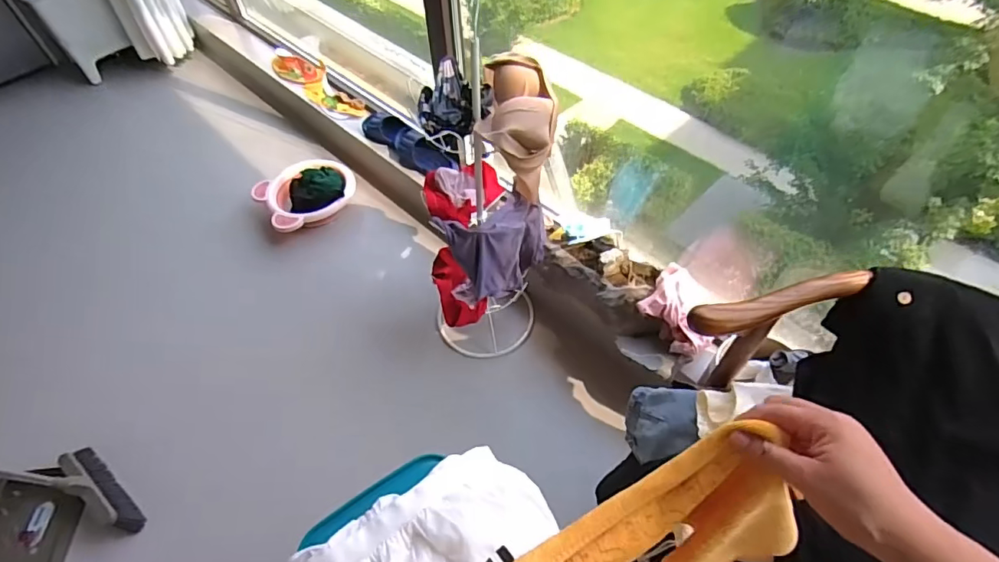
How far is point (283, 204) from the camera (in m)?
1.740
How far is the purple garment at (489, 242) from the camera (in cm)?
120.8
